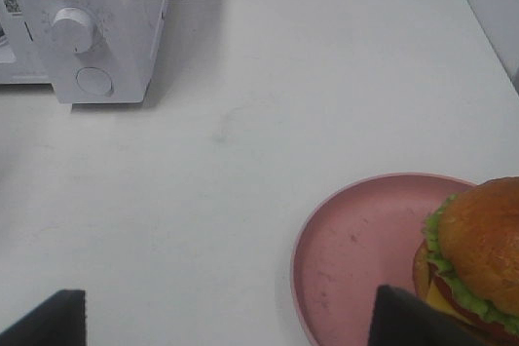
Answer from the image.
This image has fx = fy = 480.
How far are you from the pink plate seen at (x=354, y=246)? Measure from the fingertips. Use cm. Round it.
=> 29 centimetres
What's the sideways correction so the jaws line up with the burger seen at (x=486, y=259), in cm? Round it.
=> right 14 centimetres
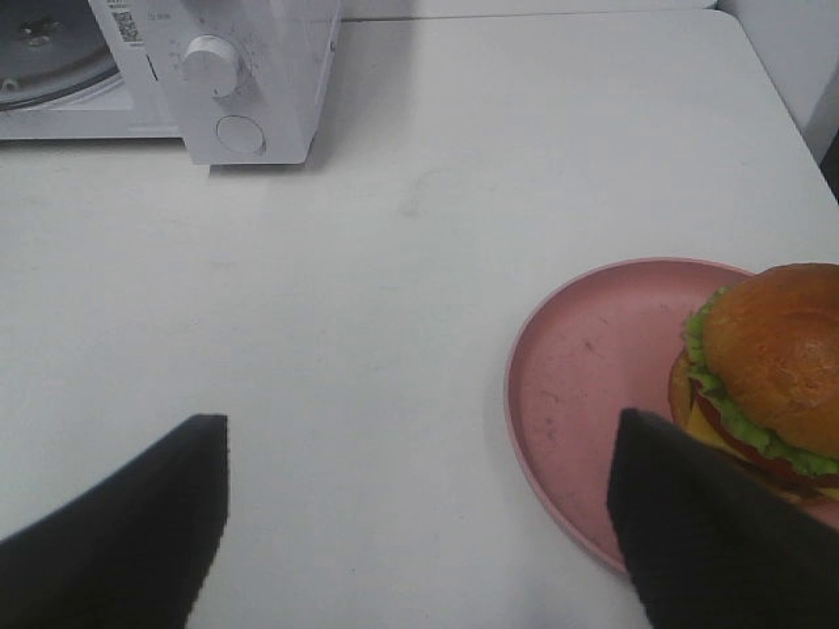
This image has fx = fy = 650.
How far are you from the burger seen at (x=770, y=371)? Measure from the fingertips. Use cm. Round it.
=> 20 centimetres
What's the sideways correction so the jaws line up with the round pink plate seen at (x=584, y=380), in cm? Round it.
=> right 10 centimetres
